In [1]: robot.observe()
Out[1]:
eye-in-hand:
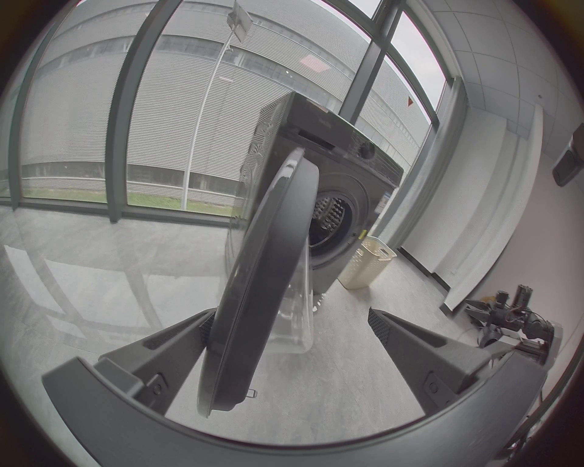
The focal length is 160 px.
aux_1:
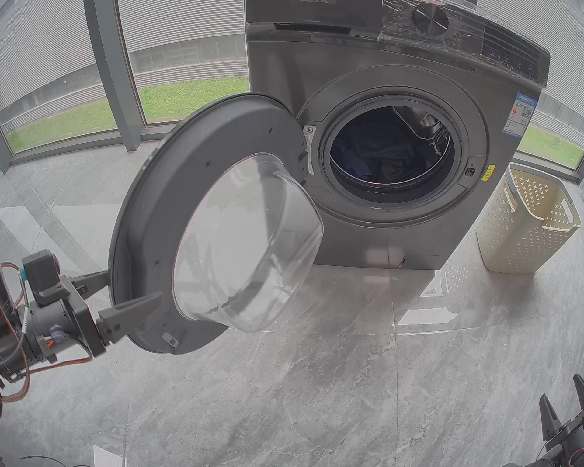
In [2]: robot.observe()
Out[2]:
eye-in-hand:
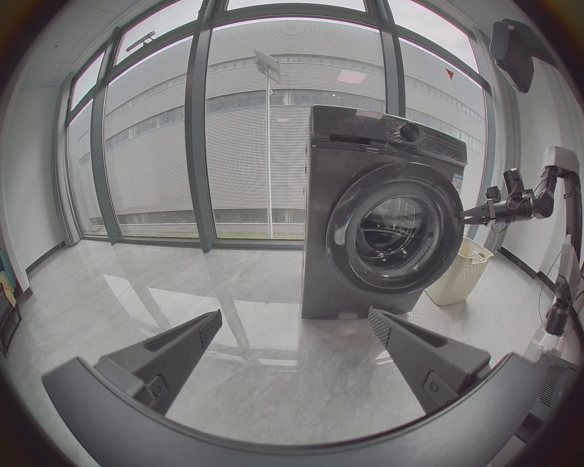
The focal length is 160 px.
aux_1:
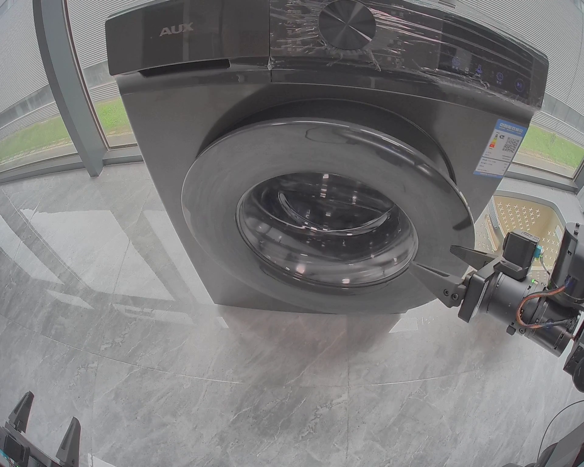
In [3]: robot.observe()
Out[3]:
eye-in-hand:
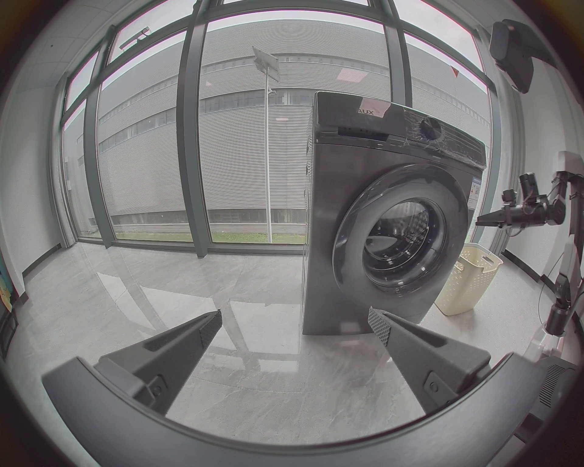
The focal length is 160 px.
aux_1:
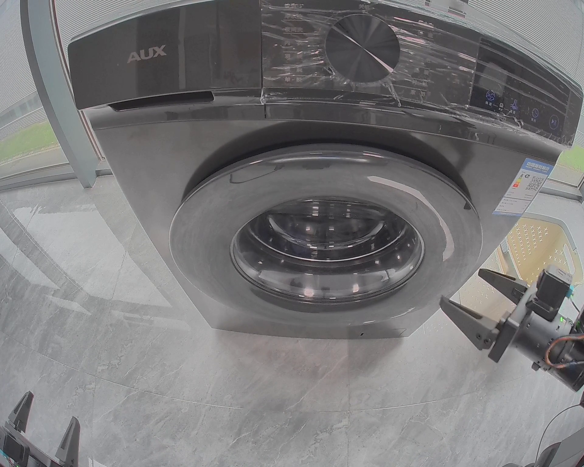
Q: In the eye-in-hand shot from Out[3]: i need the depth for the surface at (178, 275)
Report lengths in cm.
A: 94.4
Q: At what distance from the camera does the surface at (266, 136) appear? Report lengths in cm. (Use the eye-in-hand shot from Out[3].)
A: 95.8
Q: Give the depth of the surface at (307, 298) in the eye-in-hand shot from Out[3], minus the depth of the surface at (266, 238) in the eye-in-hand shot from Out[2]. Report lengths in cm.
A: -86.9
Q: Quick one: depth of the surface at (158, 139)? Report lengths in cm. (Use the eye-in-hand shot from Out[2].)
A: 98.5
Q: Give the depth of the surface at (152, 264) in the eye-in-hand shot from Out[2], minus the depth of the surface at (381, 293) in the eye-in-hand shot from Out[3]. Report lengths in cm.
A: 54.3
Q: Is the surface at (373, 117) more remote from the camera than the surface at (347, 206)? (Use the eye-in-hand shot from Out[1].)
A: Yes.
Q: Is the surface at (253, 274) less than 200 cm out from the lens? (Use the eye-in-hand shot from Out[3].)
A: Yes.
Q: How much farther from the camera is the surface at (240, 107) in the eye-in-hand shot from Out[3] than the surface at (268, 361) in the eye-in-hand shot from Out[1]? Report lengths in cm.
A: 34.8
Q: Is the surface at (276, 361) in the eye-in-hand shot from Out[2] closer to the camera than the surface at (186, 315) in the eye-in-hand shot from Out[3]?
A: Yes.
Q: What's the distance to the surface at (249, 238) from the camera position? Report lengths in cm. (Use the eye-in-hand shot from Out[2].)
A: 138.2
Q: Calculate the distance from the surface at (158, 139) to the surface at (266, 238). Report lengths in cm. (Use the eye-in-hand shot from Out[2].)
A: 133.1
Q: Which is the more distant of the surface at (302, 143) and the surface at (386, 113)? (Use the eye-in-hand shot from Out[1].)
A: surface at (386, 113)
